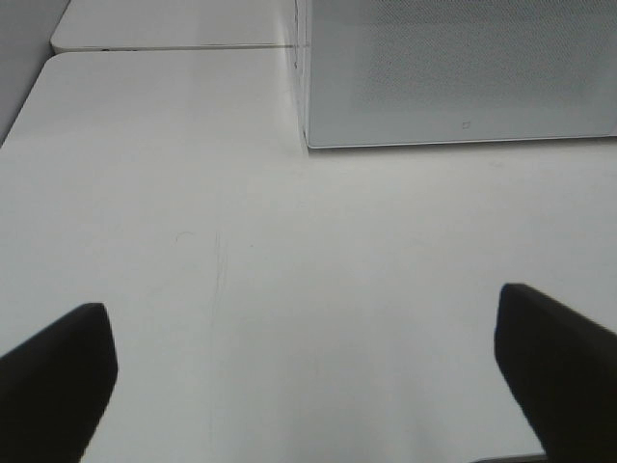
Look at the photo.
Projected onto the approach axis, the distance from the fingertips to the microwave seen at (392, 71) comes to thirty-nine centimetres.
Taken left-right from the claw, the microwave seen at (392, 71) is located nine centimetres to the right.
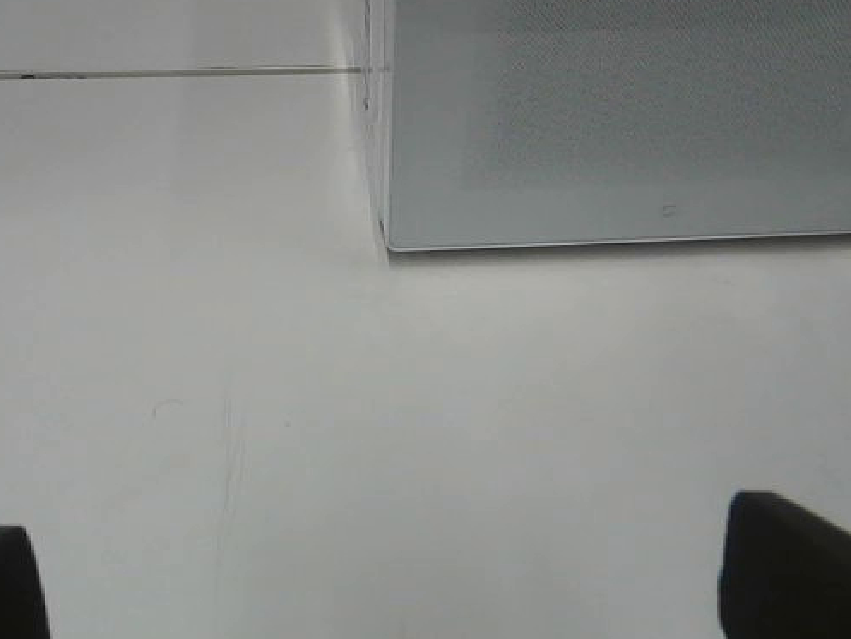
Projected onto the approach axis, the distance from the fingertips to the microwave seen at (535, 115) comes to thirty-nine centimetres.
Taken left-right from the claw, the microwave seen at (535, 115) is located nine centimetres to the right.
